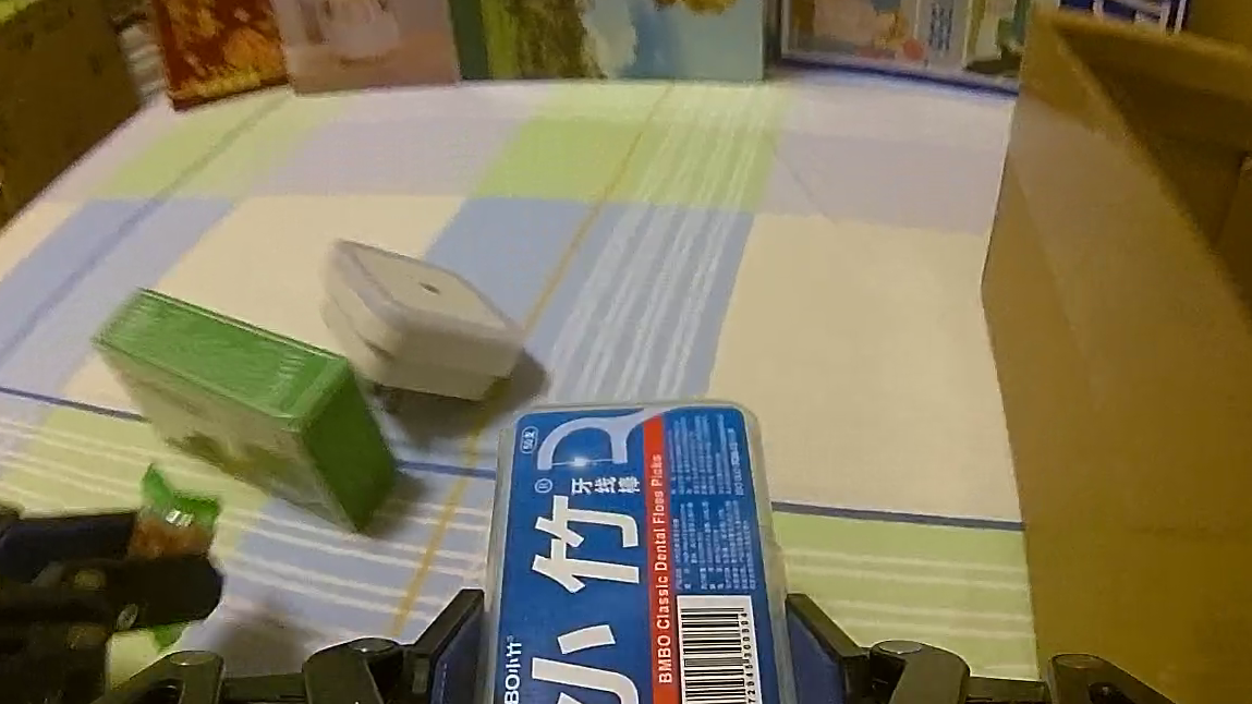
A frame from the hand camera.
[INFO] the white plug adapter at column 424, row 316_width: 74mm
[INFO] the open cardboard box at column 1214, row 316 vs the white plug adapter at column 424, row 316 closest: the open cardboard box
[INFO] the blue label at column 636, row 589 observed depth: 130mm
